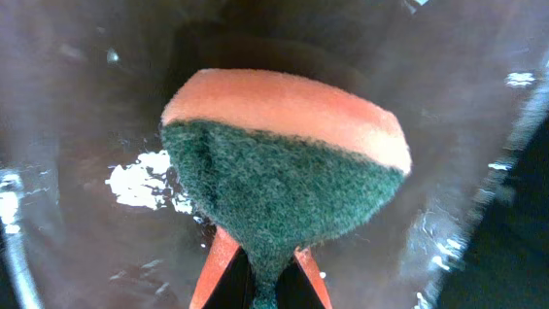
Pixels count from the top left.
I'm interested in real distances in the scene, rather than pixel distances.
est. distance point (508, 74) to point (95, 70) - 0.122 m
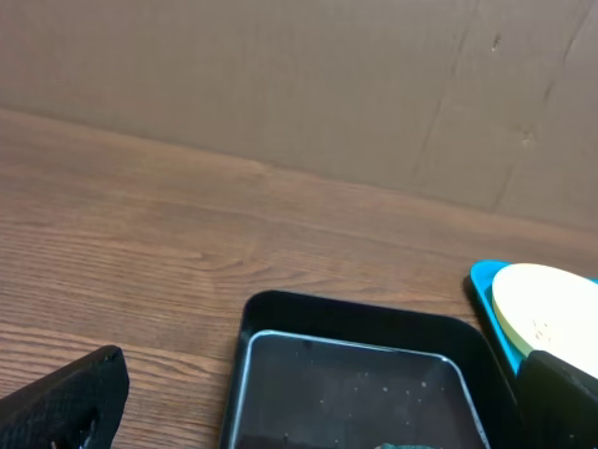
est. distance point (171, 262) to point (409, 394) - 0.234 m
